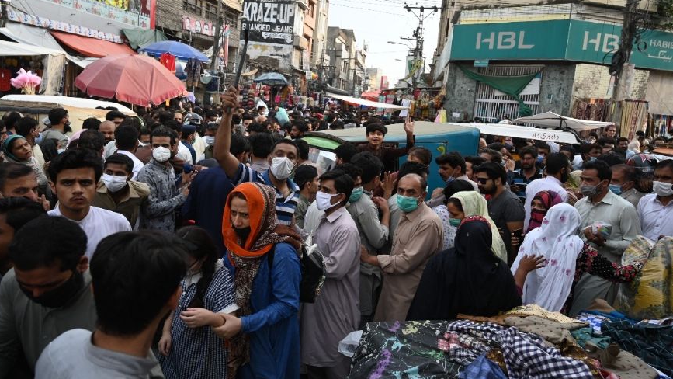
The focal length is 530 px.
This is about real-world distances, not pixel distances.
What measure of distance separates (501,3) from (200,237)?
2140 cm

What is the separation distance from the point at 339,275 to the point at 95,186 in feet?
5.43

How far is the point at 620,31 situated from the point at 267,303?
2057 centimetres

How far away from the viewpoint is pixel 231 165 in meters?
4.03

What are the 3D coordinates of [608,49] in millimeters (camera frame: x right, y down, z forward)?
(9690, -4999, 19287)

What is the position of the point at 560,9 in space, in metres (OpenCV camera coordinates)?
(8.01, -6.44, 19.35)

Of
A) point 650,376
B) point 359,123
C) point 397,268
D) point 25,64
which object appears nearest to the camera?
point 650,376

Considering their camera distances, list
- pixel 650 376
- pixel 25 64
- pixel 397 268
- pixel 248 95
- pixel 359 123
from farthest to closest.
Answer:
pixel 248 95 → pixel 359 123 → pixel 25 64 → pixel 397 268 → pixel 650 376

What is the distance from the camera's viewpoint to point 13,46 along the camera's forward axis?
1405 cm

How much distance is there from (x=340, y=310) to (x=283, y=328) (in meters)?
0.91

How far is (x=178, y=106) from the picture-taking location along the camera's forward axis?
652 inches

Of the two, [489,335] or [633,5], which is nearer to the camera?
[489,335]

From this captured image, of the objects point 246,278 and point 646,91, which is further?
point 646,91

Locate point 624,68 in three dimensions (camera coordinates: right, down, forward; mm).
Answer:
(8694, -3645, 16333)

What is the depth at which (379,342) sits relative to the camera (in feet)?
9.14

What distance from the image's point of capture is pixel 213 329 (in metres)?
2.49

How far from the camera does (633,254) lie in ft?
13.2

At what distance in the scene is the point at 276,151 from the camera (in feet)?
17.8

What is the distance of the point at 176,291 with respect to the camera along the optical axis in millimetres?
1573

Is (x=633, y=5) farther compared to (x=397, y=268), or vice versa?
(x=633, y=5)

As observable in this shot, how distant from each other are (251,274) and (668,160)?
4.61 m

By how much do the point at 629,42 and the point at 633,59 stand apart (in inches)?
172

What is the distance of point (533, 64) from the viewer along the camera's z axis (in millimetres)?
20265
